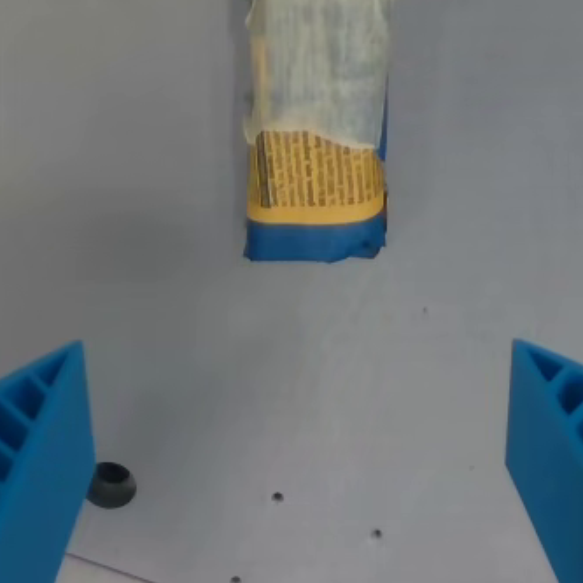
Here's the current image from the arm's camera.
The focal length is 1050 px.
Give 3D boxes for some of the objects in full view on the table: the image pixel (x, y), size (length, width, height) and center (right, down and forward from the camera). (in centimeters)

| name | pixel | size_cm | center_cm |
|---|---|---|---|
| blue and yellow packet | [312, 196] | [3.7, 3.4, 2.5] | [0.6, -2.7, 28.9] |

